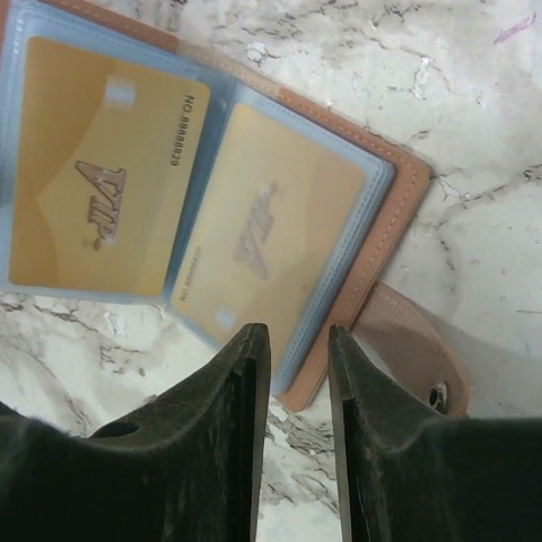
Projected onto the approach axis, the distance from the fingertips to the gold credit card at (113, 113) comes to 5.8 centimeters.
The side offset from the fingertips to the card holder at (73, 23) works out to 6.5 centimeters left.
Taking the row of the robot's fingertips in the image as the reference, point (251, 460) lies below it.
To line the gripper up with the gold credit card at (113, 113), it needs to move 5.9 centimeters left.
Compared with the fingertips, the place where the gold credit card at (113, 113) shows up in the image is higher.
